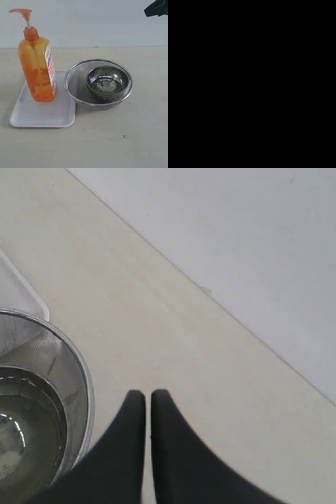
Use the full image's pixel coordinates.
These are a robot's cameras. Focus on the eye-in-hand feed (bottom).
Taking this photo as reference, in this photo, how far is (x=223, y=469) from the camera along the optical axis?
0.066m

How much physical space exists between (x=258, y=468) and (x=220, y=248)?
25.3 cm

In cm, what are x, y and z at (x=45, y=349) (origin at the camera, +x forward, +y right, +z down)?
(34.4, -12.4, 1.4)

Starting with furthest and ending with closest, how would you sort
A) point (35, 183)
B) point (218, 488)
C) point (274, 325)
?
point (35, 183) > point (274, 325) > point (218, 488)

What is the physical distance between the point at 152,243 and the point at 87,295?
0.449 ft

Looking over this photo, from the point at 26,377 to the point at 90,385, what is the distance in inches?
2.84

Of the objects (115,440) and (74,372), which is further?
(74,372)

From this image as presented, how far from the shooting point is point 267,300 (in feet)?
1.368

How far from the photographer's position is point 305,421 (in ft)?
1.368

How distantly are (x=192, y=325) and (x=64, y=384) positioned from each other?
19.3 cm

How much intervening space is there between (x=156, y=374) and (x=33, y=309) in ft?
0.589

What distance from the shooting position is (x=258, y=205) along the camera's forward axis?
350 millimetres

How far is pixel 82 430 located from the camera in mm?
307

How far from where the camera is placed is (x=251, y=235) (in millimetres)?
379

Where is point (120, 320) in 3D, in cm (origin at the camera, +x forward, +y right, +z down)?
(44.7, -6.2, -2.0)

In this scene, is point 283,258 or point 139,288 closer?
point 283,258

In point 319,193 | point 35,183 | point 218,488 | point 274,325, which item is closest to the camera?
point 218,488

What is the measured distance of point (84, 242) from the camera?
1.663ft

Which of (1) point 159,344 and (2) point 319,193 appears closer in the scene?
(2) point 319,193

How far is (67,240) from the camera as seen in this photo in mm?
505

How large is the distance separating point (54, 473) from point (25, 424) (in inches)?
2.21

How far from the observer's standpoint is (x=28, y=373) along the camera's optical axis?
344 mm

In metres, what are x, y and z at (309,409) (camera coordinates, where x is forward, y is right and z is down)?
(0.426, 0.168, 0.086)
